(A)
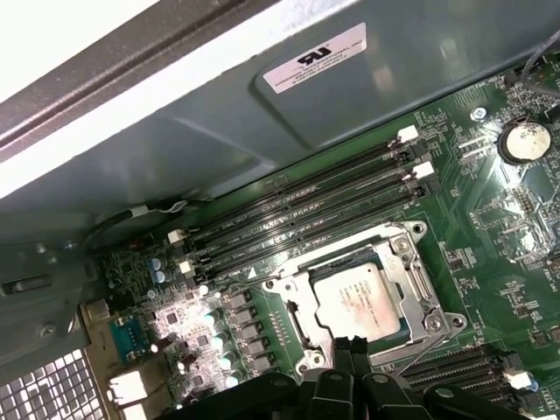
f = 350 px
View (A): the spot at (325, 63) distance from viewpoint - 102 millimeters
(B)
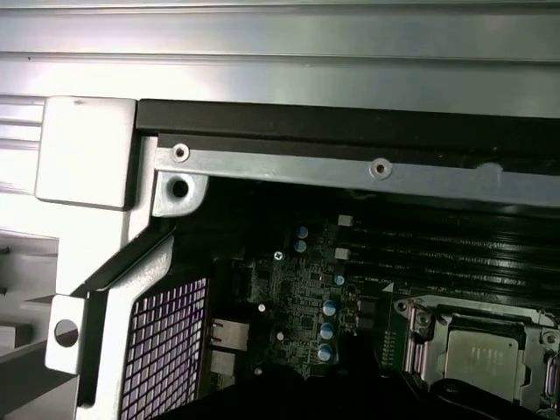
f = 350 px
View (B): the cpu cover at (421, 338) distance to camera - 209 millimeters
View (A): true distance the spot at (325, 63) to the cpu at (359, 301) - 135 millimeters
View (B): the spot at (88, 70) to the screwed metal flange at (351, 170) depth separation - 211 millimeters
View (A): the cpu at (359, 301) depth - 195 millimeters
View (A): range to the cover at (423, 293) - 189 millimeters
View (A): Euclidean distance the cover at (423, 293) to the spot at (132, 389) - 183 millimeters
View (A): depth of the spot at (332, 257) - 205 millimeters
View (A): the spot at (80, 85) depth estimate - 70 millimeters
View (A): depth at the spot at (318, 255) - 208 millimeters
